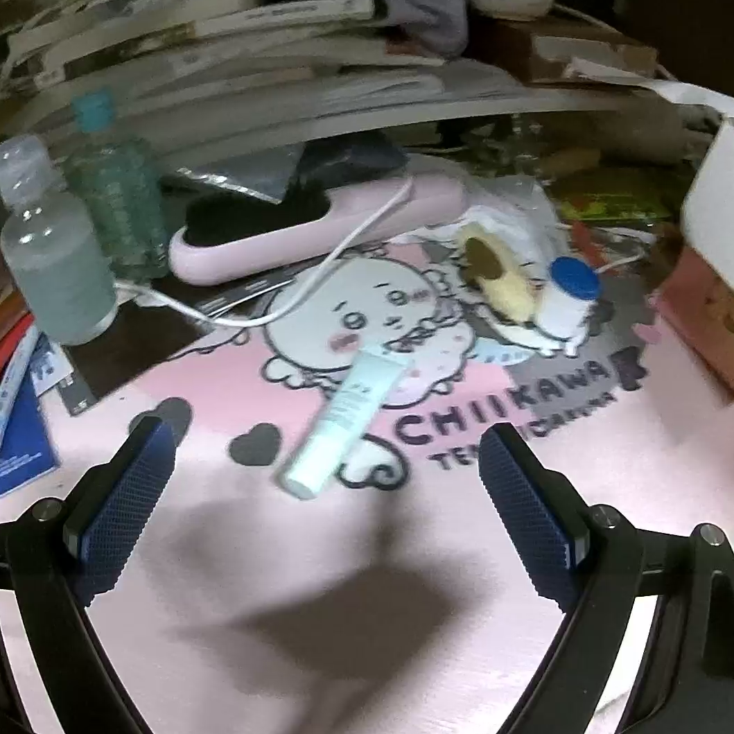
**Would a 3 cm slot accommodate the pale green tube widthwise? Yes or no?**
Yes.

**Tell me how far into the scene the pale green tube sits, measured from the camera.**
15.7 cm.

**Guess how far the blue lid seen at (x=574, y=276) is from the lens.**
19.0 cm.

